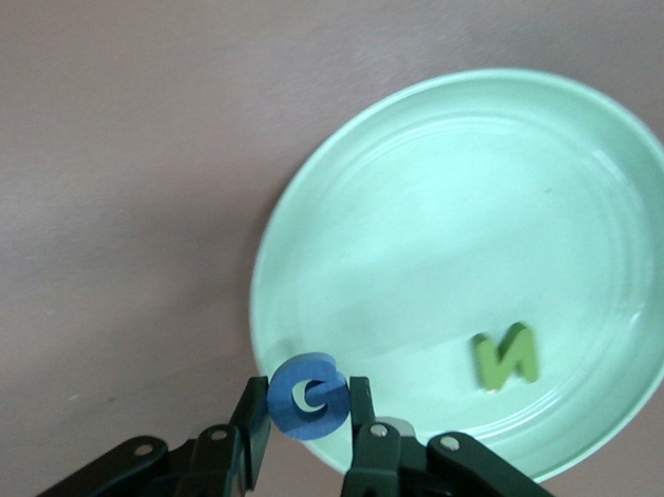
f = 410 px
<question>How far away does the green letter located at (x=506, y=358) sit from the point where this was shot?
Options: 12 cm | 20 cm | 7 cm | 34 cm</question>
<answer>20 cm</answer>
<question>Is the mint plate located at (x=417, y=205) less than 8 cm out from the lens?
Options: No | Yes</question>
<answer>No</answer>
<question>How much more remote from the camera is point (x=277, y=481) than point (x=463, y=442)?
Options: 11 cm | 23 cm | 6 cm</question>
<answer>11 cm</answer>
<question>How far is point (x=444, y=350) from me, looking through this camera?
Options: 21 cm | 38 cm | 6 cm | 11 cm</question>
<answer>21 cm</answer>
<question>Is the separation between the blue letter located at (x=306, y=396) and the camera under 9.3 cm?
Options: Yes | No</question>
<answer>No</answer>
<question>Ranking point (x=352, y=388) and point (x=258, y=159) by distance from the camera, which comes out farther?
Options: point (x=258, y=159) | point (x=352, y=388)</question>
<answer>point (x=258, y=159)</answer>
